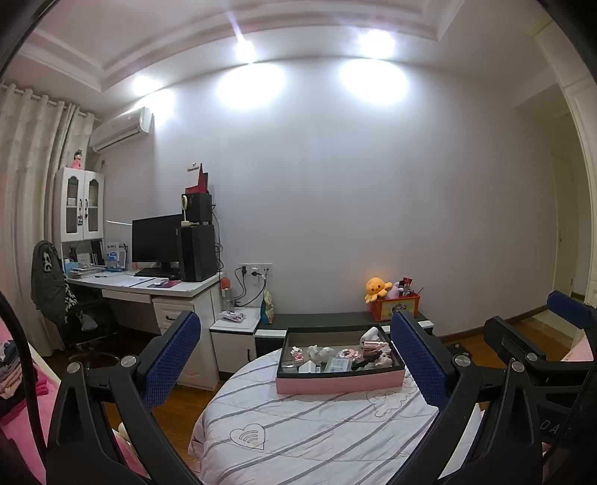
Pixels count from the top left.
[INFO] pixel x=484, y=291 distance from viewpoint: 4.9 feet
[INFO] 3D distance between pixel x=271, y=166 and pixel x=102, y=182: 6.1 feet
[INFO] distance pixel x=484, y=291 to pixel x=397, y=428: 6.5 feet
